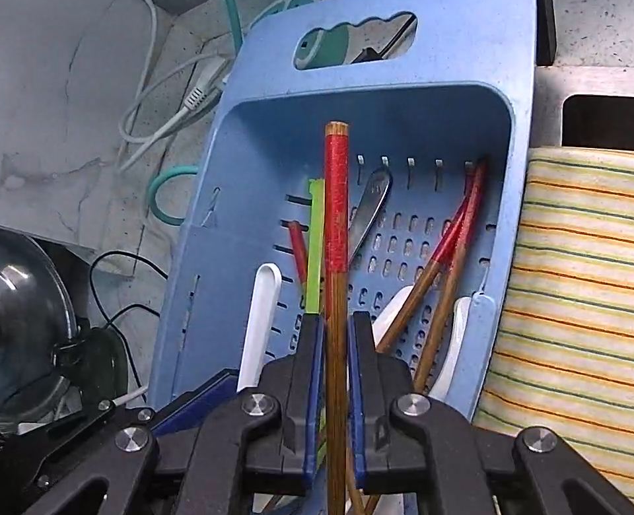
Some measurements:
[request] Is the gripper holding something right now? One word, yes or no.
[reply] Yes
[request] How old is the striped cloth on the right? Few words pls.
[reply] Can't tell from the photo.
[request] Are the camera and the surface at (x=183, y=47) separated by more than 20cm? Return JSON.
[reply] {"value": true}
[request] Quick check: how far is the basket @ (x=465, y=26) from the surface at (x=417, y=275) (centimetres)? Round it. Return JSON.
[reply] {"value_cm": 13}
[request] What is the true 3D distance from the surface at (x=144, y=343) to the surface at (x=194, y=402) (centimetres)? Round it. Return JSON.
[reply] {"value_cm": 25}
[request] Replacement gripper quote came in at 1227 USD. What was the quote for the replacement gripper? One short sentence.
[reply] The quote was 1227 USD.
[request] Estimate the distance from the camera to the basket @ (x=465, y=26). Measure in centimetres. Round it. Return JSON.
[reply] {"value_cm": 14}
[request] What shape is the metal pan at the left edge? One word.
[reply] Round
